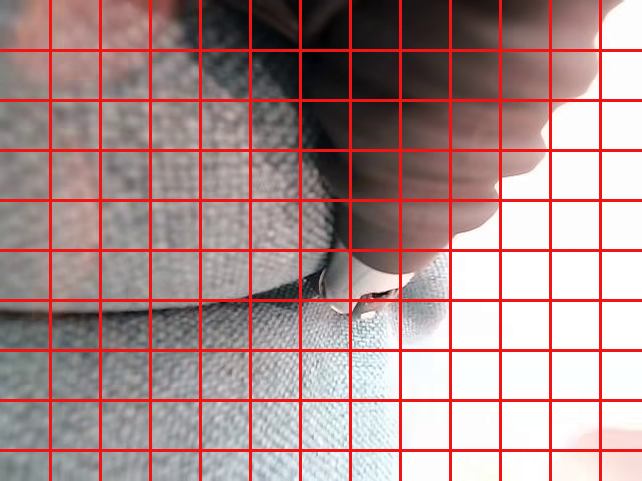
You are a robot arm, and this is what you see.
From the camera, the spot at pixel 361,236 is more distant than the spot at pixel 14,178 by 2.4 centimetres.
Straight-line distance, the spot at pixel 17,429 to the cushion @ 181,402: 2.7 centimetres.
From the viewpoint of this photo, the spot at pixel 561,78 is 4.9 centimetres away.
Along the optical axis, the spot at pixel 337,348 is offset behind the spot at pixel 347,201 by 2.9 centimetres.
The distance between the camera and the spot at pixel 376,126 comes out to 5.4 centimetres.
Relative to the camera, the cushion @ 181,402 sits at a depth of 6.8 centimetres.
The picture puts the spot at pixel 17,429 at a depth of 5.3 centimetres.
